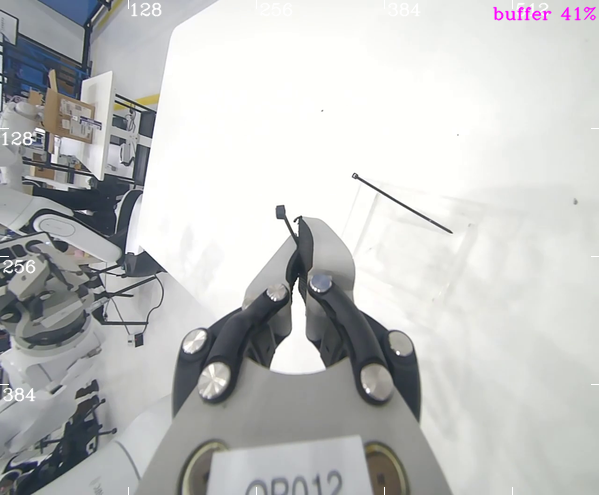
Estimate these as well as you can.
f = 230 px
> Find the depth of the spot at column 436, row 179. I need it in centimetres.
19.4 centimetres
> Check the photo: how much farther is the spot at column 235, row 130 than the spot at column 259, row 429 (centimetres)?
32.1 centimetres
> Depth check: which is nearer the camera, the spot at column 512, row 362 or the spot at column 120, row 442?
the spot at column 512, row 362
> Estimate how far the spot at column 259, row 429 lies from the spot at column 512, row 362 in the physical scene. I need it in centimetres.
20.9 centimetres
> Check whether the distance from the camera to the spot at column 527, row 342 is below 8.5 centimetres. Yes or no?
no
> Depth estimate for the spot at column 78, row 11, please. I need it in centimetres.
296.5 centimetres
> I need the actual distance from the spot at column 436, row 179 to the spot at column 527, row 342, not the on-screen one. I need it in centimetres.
14.4 centimetres
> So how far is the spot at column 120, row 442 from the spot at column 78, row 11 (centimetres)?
535.7 centimetres
